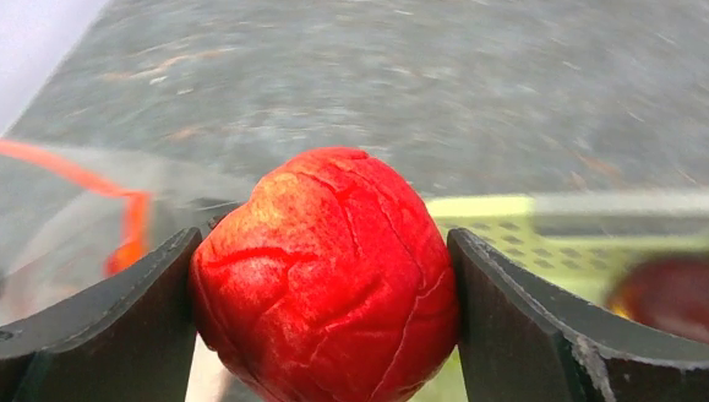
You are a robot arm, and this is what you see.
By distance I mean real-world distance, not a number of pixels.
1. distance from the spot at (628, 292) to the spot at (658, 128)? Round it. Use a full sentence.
The vector from the spot at (628, 292) to the spot at (658, 128) has a length of 14 centimeters.
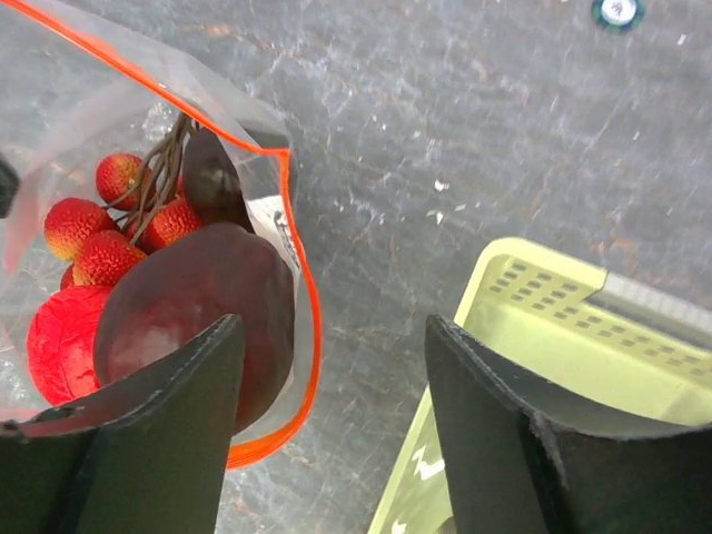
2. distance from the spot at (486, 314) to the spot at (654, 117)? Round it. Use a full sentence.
The vector from the spot at (486, 314) to the spot at (654, 117) has a length of 21 centimeters.
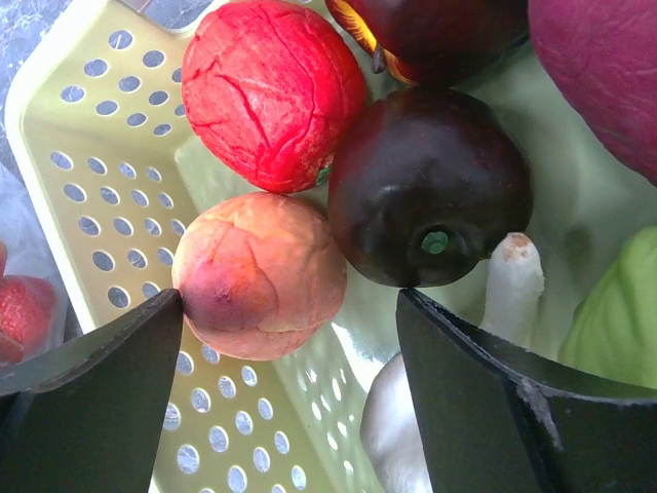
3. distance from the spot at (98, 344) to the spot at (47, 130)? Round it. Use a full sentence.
The vector from the spot at (98, 344) to the spot at (47, 130) has a length of 11 centimeters.
